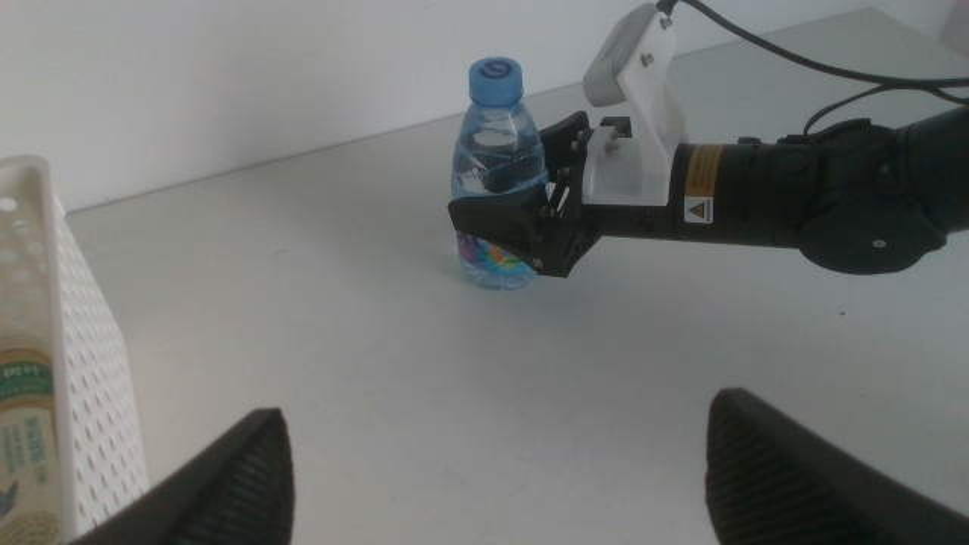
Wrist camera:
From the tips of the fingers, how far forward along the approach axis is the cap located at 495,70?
31.3 cm
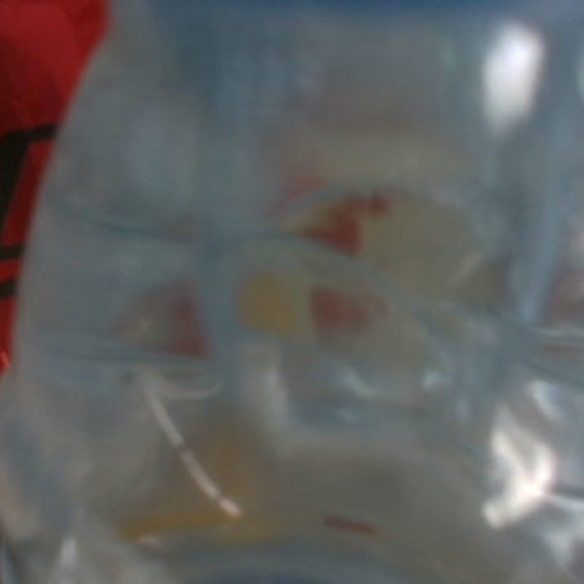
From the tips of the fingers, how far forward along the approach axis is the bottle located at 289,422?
5.4 cm
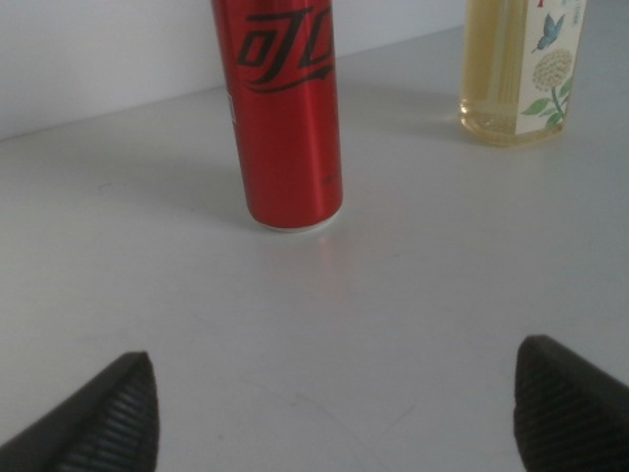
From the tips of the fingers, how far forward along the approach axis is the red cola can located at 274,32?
16.9 cm
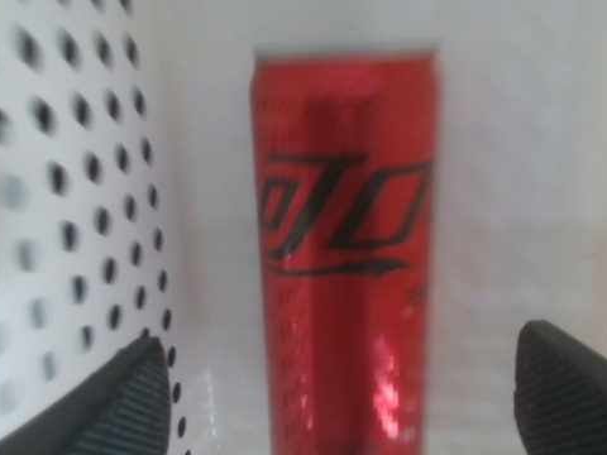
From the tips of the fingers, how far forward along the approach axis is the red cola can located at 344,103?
7.5 cm
